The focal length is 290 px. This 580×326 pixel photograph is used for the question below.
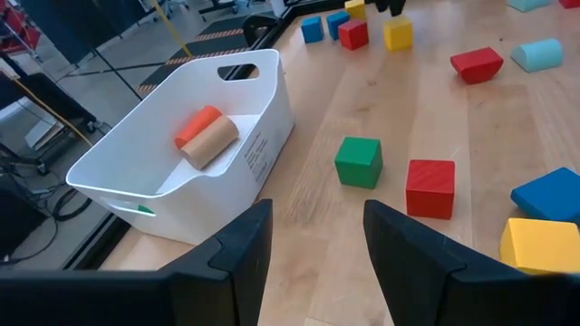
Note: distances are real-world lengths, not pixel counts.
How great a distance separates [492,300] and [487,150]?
0.229m

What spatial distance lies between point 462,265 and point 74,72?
5316mm

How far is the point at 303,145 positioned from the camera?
0.310 m

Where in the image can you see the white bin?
(207, 172)

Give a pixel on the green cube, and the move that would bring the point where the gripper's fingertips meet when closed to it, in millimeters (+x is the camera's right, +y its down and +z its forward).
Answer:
(359, 162), offset (42, -22, 119)

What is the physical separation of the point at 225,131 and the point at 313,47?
0.773 ft

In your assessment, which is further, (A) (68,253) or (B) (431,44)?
(A) (68,253)

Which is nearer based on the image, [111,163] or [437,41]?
[111,163]

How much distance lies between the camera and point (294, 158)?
0.299 m

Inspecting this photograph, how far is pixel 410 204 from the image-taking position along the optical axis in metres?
0.208

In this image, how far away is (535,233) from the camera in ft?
0.510

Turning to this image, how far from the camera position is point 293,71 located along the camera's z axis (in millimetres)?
434

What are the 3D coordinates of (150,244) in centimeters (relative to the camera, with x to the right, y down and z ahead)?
(-13.3, 7.4, 27.4)

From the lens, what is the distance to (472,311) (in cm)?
5.2

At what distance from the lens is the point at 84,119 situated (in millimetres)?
2531

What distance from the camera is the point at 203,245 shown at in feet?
0.231

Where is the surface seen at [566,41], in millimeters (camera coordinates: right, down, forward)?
(282, -128, 299)

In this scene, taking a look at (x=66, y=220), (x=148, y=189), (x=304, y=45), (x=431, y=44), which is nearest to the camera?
(x=148, y=189)

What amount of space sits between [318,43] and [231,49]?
2690 millimetres

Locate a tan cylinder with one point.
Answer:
(207, 137)
